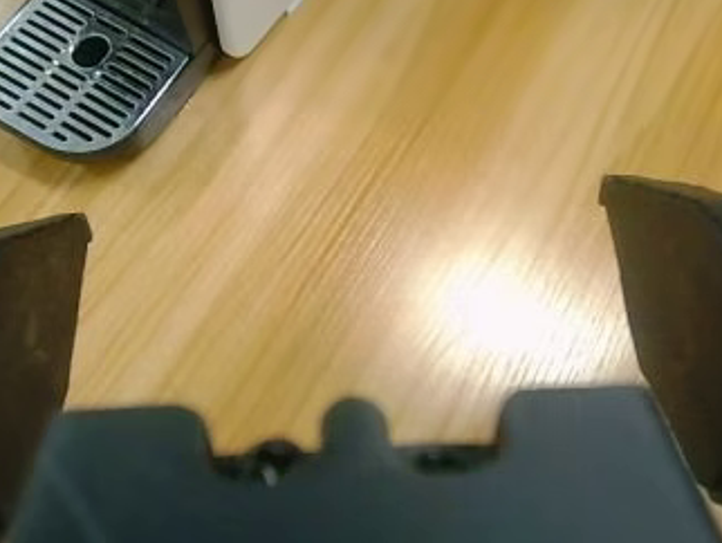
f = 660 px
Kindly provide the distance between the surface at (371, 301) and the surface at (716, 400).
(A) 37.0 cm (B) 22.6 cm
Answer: (B)
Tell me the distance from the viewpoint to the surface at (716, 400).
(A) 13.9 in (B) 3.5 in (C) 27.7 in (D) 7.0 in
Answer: (B)
